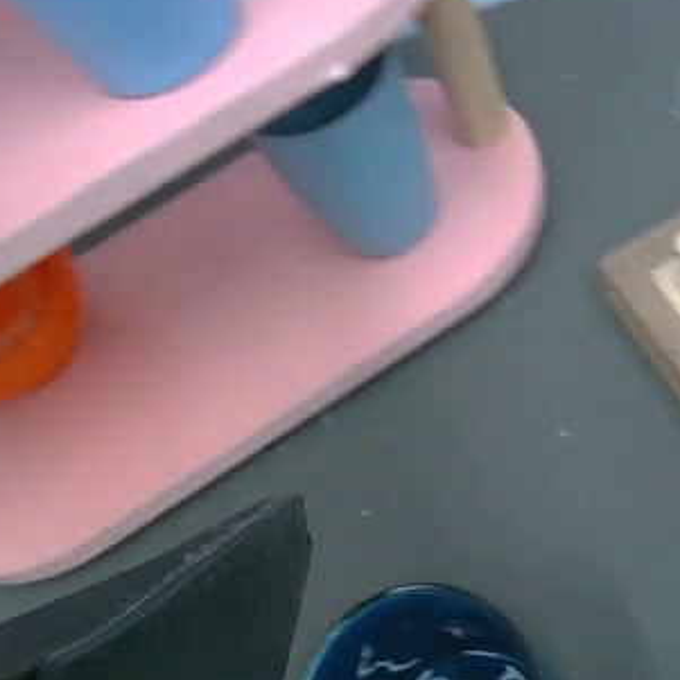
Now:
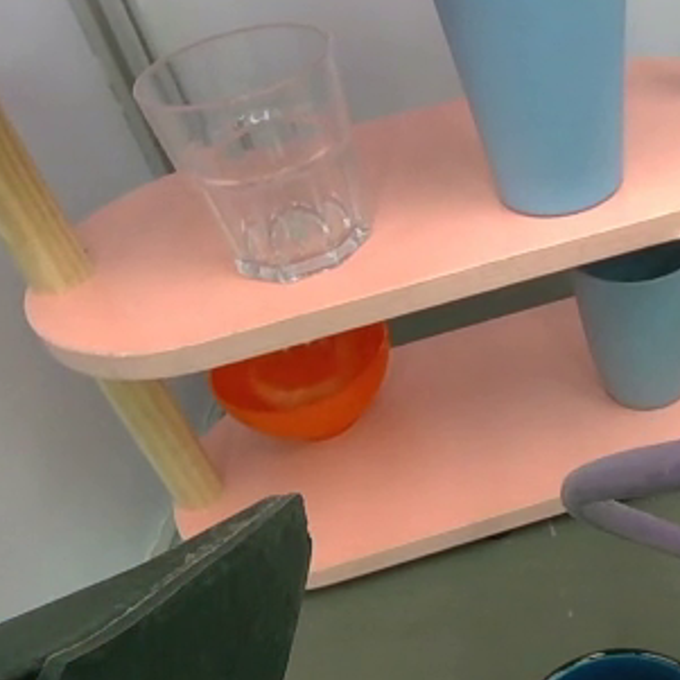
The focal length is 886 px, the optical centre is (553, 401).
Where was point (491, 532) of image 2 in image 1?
[260, 443]
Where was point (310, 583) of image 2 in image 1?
[78, 557]
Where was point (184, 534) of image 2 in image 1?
out of view
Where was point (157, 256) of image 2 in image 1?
out of view
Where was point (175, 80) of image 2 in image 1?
out of view
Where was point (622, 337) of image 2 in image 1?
[333, 191]
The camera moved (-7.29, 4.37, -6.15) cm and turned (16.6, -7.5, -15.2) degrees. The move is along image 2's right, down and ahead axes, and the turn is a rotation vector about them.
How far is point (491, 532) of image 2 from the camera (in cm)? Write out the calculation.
Same point in image 1: (260, 443)
Lens distortion: small
With the camera's turn undone = (260, 443) rotated by (-16.6, 7.5, 15.2) degrees = (338, 636)
Shift in x = 338 − 491 = -153 px
Pixels from centre = 338 − 553 = -215 px
Depth = (focal length × move right − pixels from centre × move ahead) ÷ shift = (886 × (-7.29) − (-215) × (-6.15)) ÷ (-153) = (-6458.94 − 1322.25) ÷ (-153) = -7781.19 ÷ (-153) = 50.9 cm
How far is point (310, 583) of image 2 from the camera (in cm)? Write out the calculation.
Same point in image 1: (78, 557)
Lens distortion: small
With the camera's turn undone = (78, 557) rotated by (-16.6, 7.5, 15.2) degrees = (131, 699)
Shift in x = 131 − 310 = -179 px
Pixels from centre = 131 − 553 = -422 px
Depth = (focal length × move right − pixels from centre × move ahead) ÷ shift = (886 × (-7.29) − (-422) × (-6.15)) ÷ (-179) = (-6458.94 − 2595.3) ÷ (-179) = -9054.24 ÷ (-179) = 50.6 cm
